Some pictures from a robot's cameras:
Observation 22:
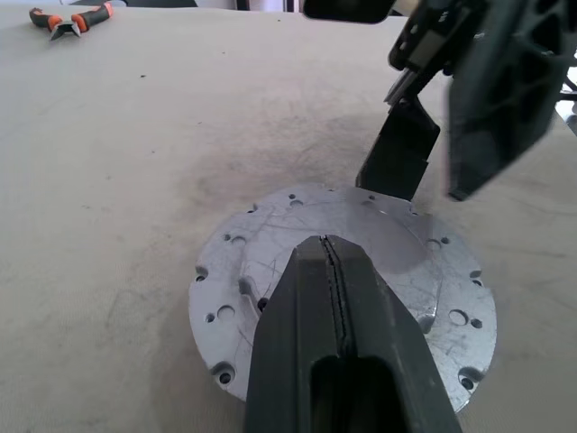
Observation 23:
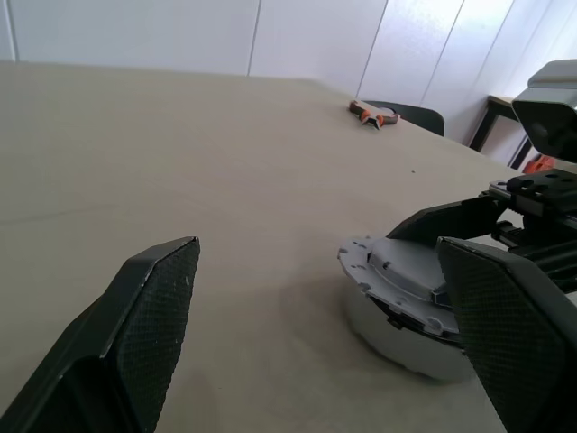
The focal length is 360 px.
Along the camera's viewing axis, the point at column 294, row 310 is 20.6 cm out.
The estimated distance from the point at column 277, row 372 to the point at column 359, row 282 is 5.9 cm.
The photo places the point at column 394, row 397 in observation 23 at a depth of 17.1 cm.
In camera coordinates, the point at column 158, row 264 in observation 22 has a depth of 16.3 cm.
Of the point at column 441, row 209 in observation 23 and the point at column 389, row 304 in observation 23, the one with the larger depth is the point at column 441, row 209 in observation 23.
